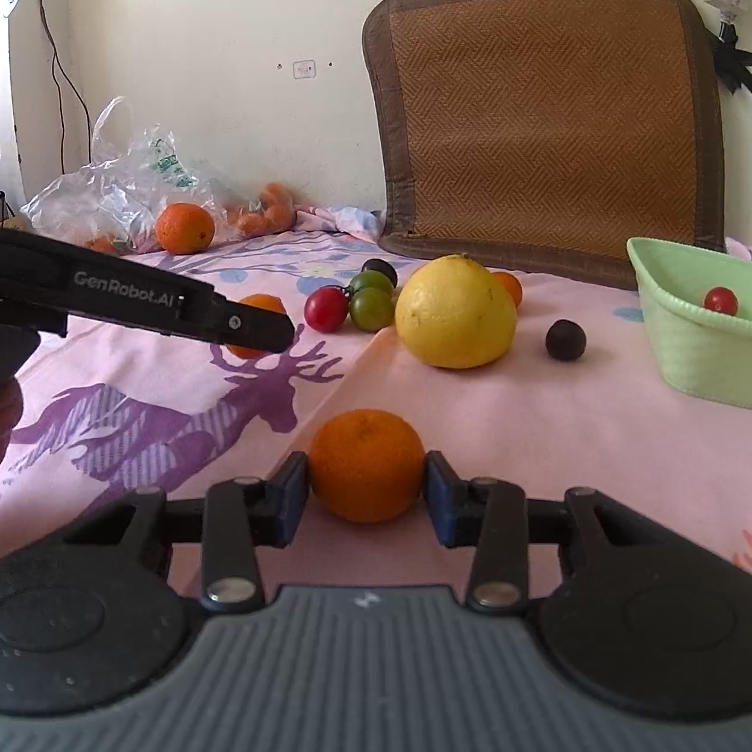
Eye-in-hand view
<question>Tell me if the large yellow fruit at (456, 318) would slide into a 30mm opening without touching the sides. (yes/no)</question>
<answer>No.</answer>
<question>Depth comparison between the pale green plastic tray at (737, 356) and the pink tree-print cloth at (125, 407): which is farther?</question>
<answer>pink tree-print cloth</answer>
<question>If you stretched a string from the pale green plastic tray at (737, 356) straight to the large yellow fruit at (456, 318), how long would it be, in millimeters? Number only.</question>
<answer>150</answer>
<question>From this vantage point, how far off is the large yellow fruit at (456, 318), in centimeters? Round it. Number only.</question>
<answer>21</answer>
